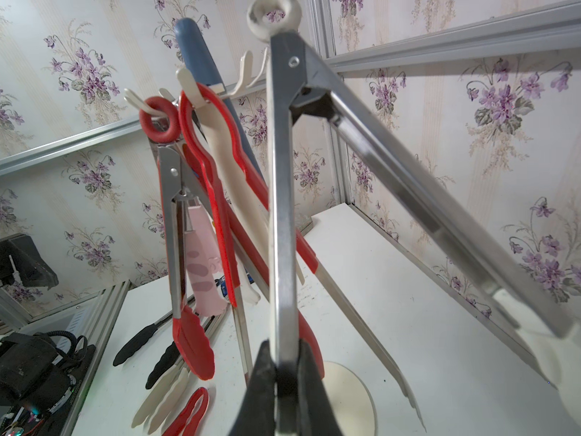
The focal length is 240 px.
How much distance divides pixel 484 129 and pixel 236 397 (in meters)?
0.54

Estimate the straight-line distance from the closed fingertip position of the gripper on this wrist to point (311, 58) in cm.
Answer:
11.8

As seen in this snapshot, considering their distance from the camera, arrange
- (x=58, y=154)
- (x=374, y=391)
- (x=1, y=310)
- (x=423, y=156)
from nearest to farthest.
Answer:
(x=374, y=391), (x=423, y=156), (x=58, y=154), (x=1, y=310)

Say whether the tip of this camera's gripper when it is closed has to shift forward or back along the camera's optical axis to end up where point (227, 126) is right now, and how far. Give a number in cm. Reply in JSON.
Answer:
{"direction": "forward", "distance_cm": 4.5}

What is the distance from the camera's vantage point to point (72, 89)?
20.97 inches

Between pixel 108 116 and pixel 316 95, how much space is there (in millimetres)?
668

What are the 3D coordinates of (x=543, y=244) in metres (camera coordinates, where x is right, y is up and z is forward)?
(0.328, -0.032, 0.324)

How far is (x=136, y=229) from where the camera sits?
0.70 metres

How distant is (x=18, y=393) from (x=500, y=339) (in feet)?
2.51

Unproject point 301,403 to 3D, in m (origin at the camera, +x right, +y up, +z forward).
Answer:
(0.003, -0.047, 0.066)

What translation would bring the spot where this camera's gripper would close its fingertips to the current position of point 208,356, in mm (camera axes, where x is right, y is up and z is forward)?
(-84, -86, 161)

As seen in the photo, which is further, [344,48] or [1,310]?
[1,310]

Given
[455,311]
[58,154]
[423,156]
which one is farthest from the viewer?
[58,154]

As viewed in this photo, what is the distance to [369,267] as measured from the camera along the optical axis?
0.56 m

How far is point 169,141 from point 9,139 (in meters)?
0.70

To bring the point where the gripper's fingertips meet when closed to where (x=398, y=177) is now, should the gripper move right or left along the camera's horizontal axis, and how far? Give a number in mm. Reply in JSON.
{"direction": "right", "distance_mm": 47}

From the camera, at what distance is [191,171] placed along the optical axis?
0.15 meters

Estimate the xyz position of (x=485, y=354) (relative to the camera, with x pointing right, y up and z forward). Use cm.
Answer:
(28.8, -18.8, 36.9)

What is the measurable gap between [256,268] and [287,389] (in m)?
0.10

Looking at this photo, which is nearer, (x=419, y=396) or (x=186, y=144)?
(x=186, y=144)

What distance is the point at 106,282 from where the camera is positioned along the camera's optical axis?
2.401 feet

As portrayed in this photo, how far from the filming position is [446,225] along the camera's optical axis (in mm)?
100

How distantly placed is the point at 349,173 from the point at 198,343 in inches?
24.95

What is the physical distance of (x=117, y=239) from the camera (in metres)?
0.69

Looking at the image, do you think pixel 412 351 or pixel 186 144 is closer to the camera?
pixel 186 144

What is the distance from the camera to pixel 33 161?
535 millimetres

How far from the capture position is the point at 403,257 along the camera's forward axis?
1.826 feet
